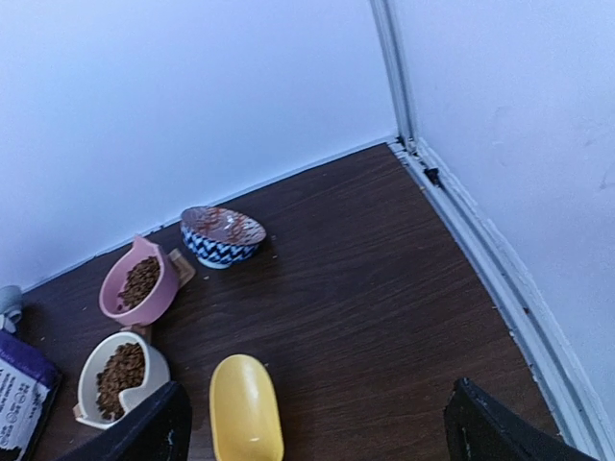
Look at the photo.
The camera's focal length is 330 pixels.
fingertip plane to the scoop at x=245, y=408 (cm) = 10.6
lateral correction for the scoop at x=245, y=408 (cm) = 6.1 to the left
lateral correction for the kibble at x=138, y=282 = left
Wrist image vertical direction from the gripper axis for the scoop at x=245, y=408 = down
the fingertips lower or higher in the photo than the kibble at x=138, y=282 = lower
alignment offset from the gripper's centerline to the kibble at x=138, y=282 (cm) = 25.3 to the left / 15.4 down
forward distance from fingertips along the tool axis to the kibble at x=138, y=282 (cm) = 29.1
